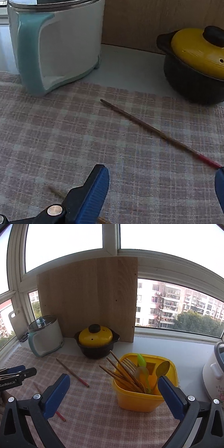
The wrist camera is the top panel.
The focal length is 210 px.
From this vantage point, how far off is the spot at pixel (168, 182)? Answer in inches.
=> approx. 10.3in
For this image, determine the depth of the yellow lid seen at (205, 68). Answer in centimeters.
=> approx. 30.2cm
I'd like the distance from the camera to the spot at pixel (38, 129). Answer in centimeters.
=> approx. 30.3cm
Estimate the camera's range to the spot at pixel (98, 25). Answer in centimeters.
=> approx. 33.6cm
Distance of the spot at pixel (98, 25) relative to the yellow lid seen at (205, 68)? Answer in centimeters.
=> approx. 19.1cm
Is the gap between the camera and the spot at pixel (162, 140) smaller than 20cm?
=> no
